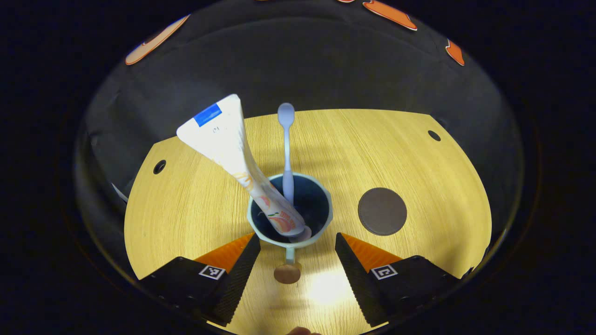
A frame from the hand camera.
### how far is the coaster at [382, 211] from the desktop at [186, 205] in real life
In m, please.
0.394 meters.

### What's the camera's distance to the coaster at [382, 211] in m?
0.225 meters.

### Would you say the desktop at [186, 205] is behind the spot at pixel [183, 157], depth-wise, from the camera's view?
No.

